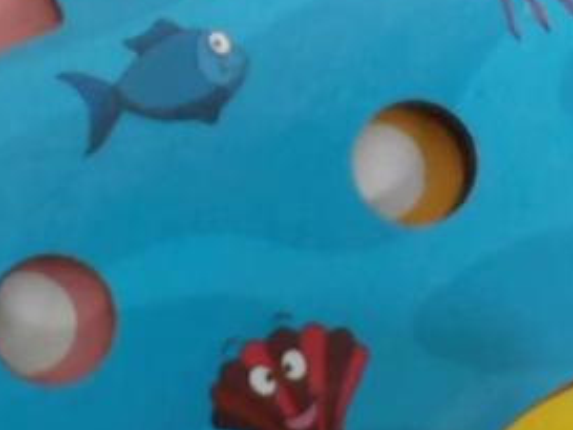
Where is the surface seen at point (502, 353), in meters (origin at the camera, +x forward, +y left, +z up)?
(0.135, -0.022, -0.014)

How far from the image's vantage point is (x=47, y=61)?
129 mm

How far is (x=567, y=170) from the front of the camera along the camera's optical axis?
13.9 cm

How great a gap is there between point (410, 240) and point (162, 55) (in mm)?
32

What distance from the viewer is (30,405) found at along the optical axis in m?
0.125

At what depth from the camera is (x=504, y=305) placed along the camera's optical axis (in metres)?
0.136

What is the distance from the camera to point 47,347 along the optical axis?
12.8 centimetres

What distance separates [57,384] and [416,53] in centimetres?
5.1

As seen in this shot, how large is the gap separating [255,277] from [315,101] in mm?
19

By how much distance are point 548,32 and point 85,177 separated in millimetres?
51

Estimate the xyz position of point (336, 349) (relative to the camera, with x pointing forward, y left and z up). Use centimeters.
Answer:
(13.2, -0.5, -1.4)

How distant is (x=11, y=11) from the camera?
13.1 cm

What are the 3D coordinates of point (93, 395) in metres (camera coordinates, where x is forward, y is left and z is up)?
(0.126, 0.019, -0.018)

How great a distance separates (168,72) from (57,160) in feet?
0.048

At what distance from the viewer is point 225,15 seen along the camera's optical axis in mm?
133

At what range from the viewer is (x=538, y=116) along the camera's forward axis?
0.139 meters

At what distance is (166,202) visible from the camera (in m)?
0.130
